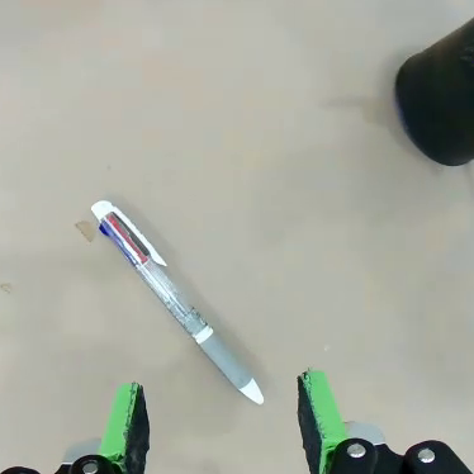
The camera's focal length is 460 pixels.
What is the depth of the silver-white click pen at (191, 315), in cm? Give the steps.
Real span: about 14.2 cm
Edges: (96, 202), (263, 400)
Apparent span = sqrt((263 - 96)^2 + (400 - 202)^2) = 259 px
Depth = focal length * real span / apparent span = 460 * 14.2 / 259 = 25.2 cm
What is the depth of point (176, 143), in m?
0.243
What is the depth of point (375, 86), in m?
0.258
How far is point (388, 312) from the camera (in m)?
0.266
